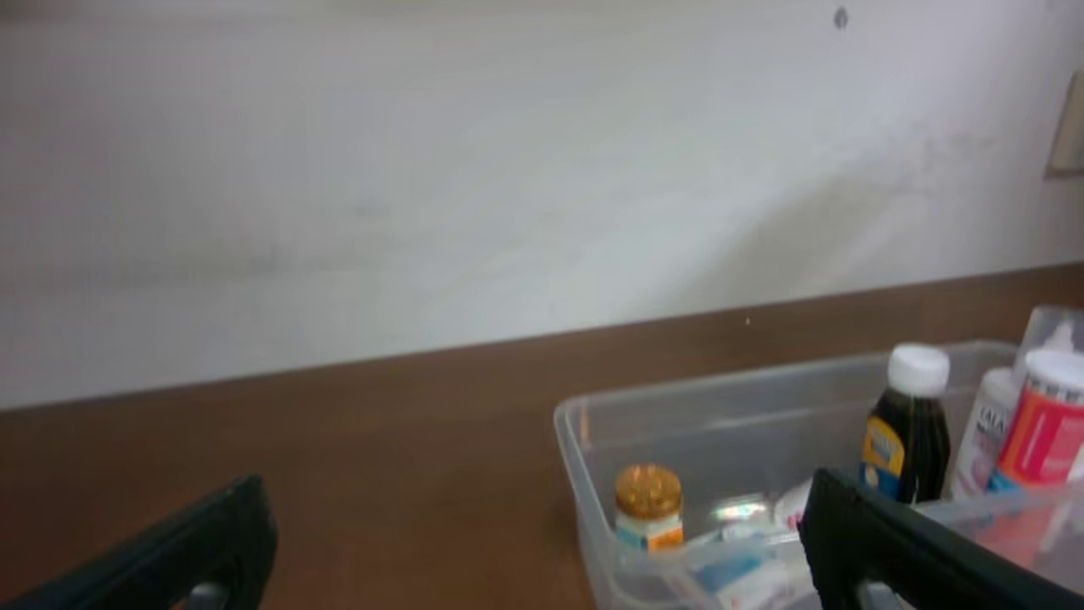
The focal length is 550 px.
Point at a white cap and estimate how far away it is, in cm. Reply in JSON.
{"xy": [920, 361], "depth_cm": 32.2}
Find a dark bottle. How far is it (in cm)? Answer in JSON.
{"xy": [905, 446], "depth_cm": 33.4}
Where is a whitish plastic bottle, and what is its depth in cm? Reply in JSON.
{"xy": [1003, 380], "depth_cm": 32.8}
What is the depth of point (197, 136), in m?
0.53
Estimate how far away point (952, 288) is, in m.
0.73
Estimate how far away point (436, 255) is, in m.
0.61
